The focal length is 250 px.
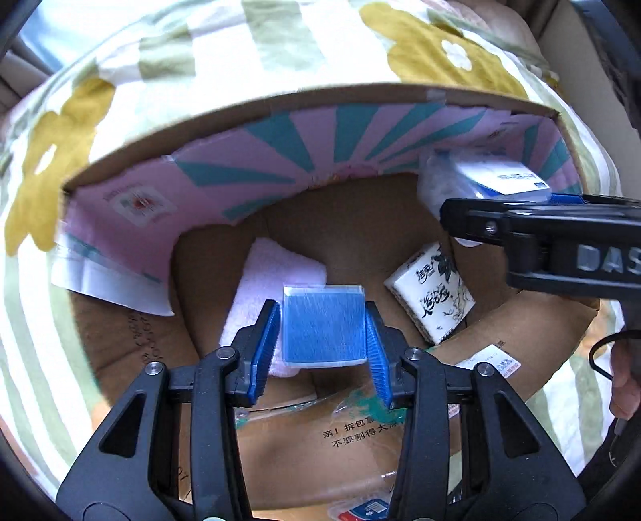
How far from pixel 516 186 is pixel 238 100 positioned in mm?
140

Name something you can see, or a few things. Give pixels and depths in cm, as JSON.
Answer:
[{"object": "cardboard box", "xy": [281, 104], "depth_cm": 7.8}, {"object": "pink towel", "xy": [276, 277], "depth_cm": 13.6}, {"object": "tissue pack", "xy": [430, 293], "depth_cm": 15.9}]

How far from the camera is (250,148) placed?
97 mm

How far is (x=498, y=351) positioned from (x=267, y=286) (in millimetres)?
159

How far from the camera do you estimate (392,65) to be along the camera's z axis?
0.687 feet

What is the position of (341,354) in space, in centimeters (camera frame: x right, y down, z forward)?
(0.8, 4.3, 9.2)

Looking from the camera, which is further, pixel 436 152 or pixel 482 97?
pixel 436 152

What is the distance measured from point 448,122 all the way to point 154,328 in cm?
19.7

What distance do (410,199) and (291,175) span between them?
0.10 meters

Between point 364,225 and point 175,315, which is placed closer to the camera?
point 175,315

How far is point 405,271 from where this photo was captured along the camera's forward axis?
6.37 inches

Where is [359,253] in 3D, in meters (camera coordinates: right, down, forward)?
(0.028, 0.005, 0.174)

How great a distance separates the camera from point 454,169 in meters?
0.11

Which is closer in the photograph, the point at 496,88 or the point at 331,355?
the point at 331,355

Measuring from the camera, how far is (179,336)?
13.5 cm

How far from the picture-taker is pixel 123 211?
0.10 m

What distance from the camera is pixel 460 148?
0.13m

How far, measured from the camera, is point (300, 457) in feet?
0.33
